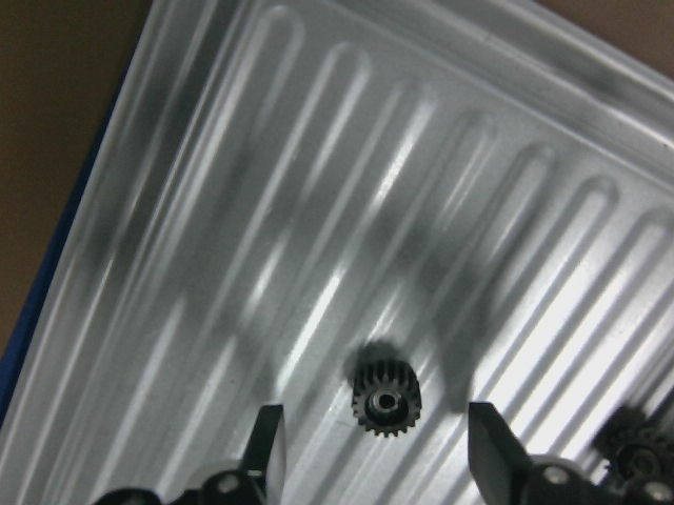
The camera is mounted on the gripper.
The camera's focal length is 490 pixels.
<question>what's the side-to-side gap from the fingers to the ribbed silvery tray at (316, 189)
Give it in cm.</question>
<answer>left 1.9</answer>
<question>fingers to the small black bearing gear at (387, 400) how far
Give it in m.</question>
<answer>0.014</answer>
